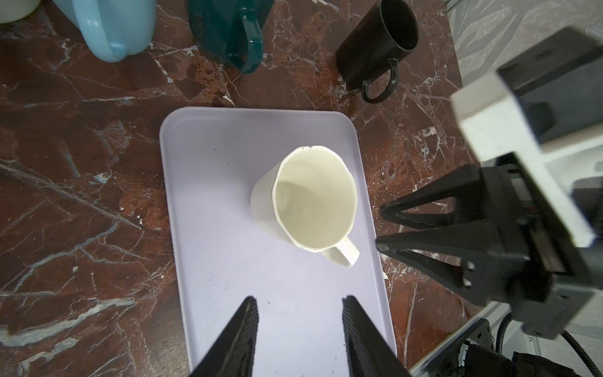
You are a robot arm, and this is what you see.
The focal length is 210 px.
Is the black mug located at (x=378, y=49) to your left, gripper-wise? True or false?
=> False
Is the black mug located at (x=378, y=49) beyond where the jaws end up after a 20 inches advance along their pointing direction? True or false?
=> False
To get the black mug located at (x=378, y=49) straight ahead of the gripper, up or down in its camera view?
=> Up
